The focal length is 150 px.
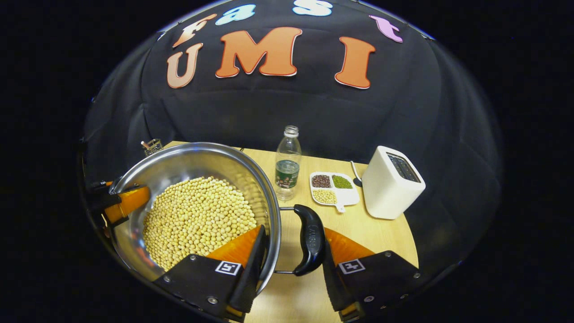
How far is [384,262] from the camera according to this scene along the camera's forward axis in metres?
0.056

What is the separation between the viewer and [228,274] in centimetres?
5.7

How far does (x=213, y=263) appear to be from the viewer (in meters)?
0.065

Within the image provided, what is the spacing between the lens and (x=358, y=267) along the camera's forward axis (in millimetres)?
59

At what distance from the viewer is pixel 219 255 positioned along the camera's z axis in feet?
0.270

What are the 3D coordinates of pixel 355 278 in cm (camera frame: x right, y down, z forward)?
(3.6, 5.9, 5.0)

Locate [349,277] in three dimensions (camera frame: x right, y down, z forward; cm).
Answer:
(3.4, 5.9, 5.2)

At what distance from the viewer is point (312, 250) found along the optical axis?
10.0 centimetres

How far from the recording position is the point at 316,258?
0.313ft

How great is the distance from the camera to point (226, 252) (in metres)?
0.086

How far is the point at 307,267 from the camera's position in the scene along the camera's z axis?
0.303 feet
